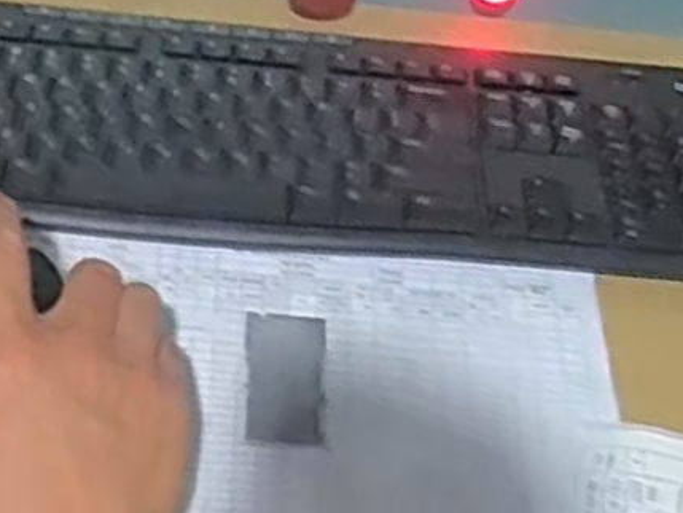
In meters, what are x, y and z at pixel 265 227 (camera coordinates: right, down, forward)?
(-0.037, -0.014, 0.568)

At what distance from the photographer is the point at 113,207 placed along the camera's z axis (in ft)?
1.82

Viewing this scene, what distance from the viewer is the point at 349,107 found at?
60.7cm

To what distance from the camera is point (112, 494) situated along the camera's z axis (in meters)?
0.39

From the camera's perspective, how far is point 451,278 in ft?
1.90

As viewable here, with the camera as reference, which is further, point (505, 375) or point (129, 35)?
point (129, 35)

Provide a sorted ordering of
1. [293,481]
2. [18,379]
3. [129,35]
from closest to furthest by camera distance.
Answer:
1. [18,379]
2. [293,481]
3. [129,35]

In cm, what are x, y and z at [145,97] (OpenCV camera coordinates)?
(-9.9, -8.0, 58.6)

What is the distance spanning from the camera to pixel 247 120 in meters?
0.59

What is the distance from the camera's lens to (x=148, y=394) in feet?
1.37

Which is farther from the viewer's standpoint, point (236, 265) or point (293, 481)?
point (236, 265)

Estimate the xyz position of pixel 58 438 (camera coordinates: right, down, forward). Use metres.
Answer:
(-0.097, 0.062, 0.395)

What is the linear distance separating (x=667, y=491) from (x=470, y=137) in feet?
0.66

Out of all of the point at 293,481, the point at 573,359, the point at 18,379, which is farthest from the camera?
the point at 573,359

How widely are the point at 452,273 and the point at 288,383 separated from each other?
0.10 m

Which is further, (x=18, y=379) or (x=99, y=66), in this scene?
(x=99, y=66)

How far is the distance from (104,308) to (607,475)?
0.23m

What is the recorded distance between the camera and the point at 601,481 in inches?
20.34

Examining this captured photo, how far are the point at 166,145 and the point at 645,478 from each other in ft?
0.88

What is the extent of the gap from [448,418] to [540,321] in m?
0.07

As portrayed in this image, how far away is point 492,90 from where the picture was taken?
0.63 metres

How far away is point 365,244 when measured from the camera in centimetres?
57.5

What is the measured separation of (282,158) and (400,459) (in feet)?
0.53
